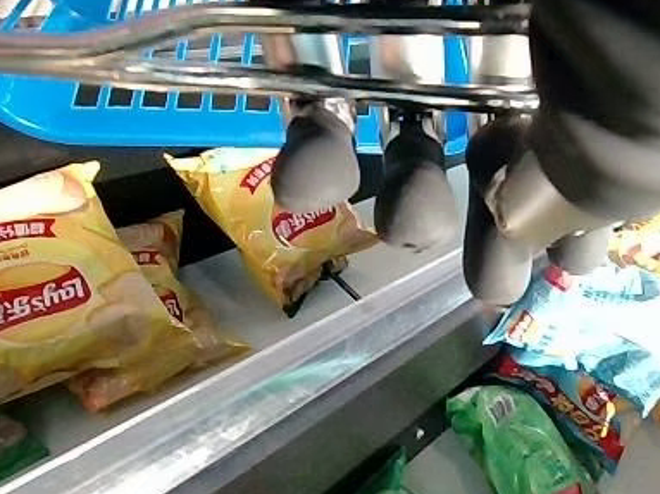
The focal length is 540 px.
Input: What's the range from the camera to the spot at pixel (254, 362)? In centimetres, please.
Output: 33.2 cm.
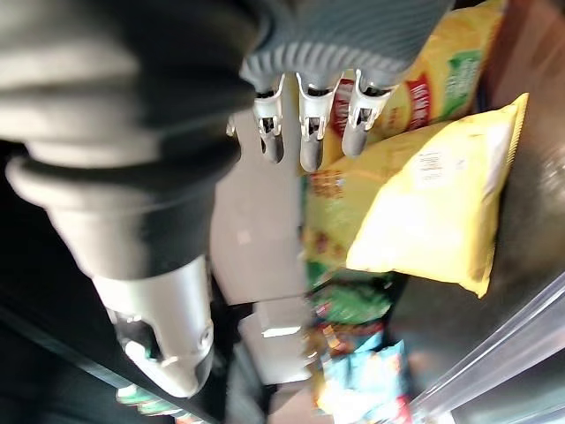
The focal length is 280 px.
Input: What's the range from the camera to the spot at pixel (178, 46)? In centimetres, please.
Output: 4.4 cm.
